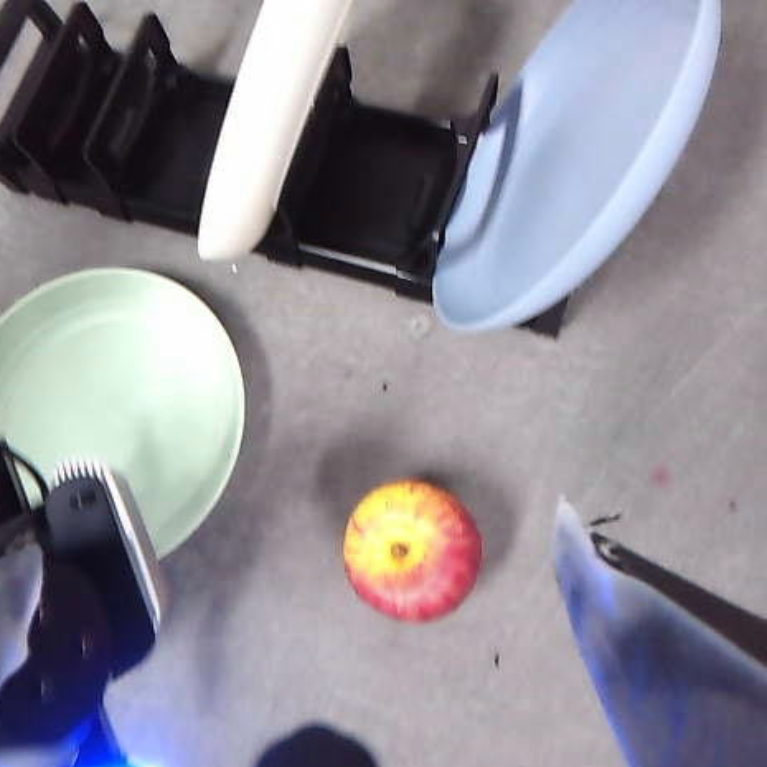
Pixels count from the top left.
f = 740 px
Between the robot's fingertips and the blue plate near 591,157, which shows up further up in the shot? the blue plate near 591,157
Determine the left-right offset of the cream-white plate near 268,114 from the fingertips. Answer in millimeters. left by 15 mm
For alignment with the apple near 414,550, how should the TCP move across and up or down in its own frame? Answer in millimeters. right by 54 mm; down by 130 mm
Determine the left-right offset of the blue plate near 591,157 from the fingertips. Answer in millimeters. right by 134 mm
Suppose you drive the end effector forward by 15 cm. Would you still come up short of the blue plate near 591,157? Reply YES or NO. YES
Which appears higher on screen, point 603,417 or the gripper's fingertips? point 603,417
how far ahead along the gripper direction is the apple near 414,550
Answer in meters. 0.195 m
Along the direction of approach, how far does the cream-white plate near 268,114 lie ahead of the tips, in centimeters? 22.2 cm
